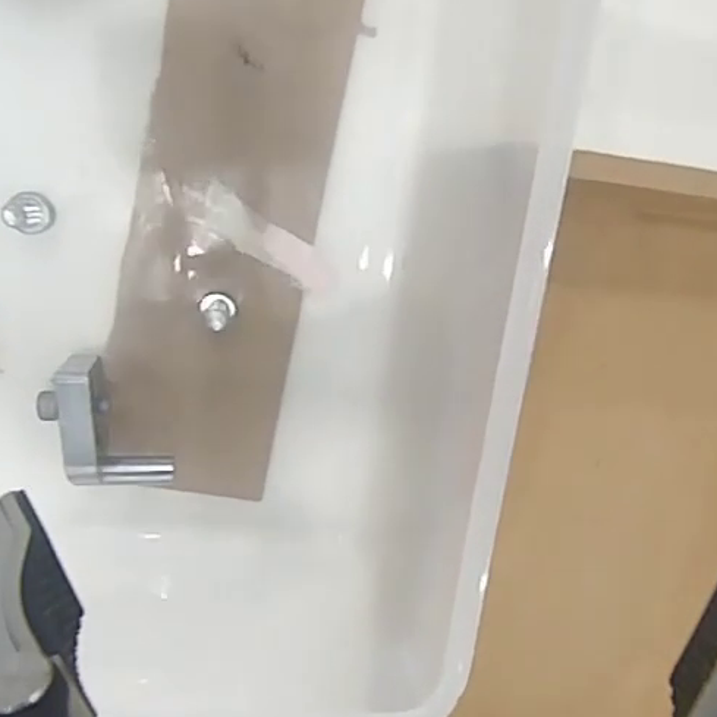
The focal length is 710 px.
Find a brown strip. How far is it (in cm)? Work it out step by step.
Pixel: (260, 79)
Endpoints: (145, 138), (327, 176)
Span in pixels = √((327 - 145)² + (176 - 138)²) = 186 px
Physical span ≈ 5.9 cm
Distance = focal length × physical span / span in pixels = 710 × 5.9 / 186 = 22.5 cm
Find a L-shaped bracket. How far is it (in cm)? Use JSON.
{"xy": [90, 427], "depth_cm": 23.6}
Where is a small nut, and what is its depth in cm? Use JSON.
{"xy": [28, 214], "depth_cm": 21.6}
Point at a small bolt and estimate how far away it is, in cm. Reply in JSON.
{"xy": [217, 305], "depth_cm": 24.0}
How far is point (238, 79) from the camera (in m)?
0.217
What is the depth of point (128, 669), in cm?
28.3
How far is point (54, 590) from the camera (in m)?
0.108
